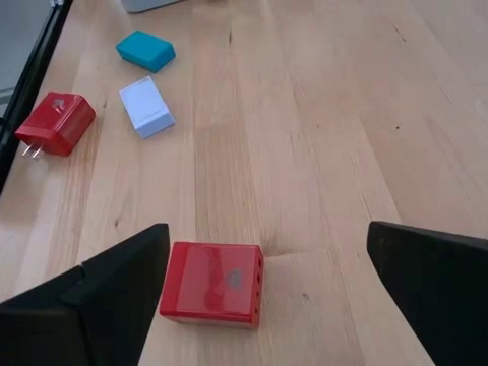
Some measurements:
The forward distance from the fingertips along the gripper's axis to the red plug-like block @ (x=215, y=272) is 2.7 inches.
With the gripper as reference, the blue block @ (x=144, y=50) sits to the left.
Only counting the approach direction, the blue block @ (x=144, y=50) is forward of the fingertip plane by 11.4 inches.
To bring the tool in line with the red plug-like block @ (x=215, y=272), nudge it left.
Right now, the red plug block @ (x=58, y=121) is 10.7 inches from the gripper tips.
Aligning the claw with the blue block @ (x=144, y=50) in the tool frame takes 4.6 inches left and 2.5 inches up.
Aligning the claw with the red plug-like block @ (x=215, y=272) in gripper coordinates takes 1.1 inches left and 2.5 inches down.
